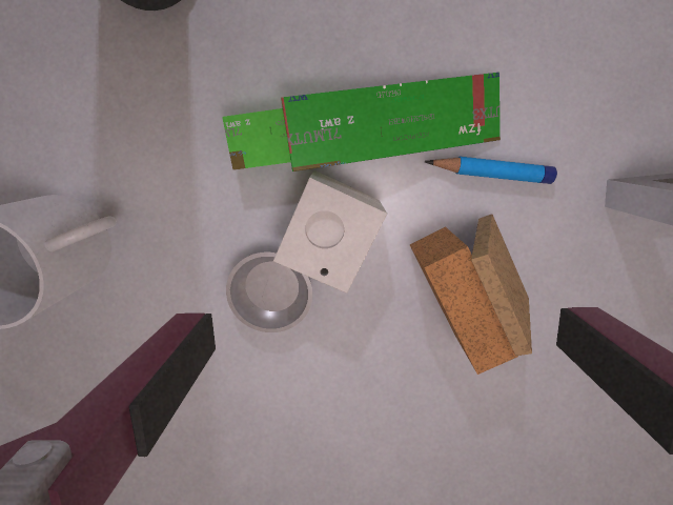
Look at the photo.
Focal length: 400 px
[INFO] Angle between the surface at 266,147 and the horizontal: 0 degrees
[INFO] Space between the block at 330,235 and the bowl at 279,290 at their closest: 0.6 centimeters
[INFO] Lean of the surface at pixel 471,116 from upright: 76 degrees
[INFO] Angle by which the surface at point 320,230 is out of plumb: 90 degrees
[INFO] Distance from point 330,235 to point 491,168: 15.7 centimeters
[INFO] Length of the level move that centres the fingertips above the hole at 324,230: 3.2 centimeters
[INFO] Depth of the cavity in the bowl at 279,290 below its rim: 1.7 centimeters
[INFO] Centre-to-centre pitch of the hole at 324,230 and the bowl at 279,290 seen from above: 9.1 centimeters
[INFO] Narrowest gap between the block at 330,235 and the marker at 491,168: 5.3 centimeters
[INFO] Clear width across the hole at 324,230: 3.1 centimeters
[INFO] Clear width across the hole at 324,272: 0.7 centimeters
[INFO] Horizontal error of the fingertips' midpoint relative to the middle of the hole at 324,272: 6.2 centimeters
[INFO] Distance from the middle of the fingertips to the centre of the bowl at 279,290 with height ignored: 12.2 centimeters
